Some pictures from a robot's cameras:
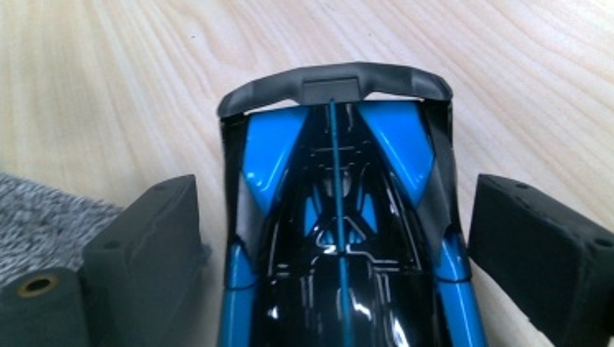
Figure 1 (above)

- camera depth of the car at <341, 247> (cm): 7.6
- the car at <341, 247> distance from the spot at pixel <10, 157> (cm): 15.3
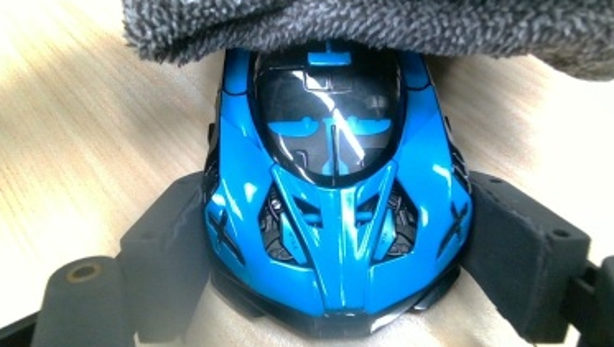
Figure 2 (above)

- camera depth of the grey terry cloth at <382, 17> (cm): 8.5
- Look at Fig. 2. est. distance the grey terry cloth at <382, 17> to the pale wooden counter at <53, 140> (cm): 11.7
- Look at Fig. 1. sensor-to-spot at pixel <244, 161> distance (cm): 9.5
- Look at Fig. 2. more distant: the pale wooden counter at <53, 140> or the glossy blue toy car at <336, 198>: pale wooden counter
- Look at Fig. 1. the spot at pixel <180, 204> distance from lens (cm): 7.9
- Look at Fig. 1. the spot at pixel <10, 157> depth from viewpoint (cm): 14.9
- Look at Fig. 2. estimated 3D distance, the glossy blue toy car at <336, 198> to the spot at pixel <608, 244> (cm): 8.9
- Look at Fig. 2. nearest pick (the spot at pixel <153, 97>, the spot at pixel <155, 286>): spot at pixel <155, 286>
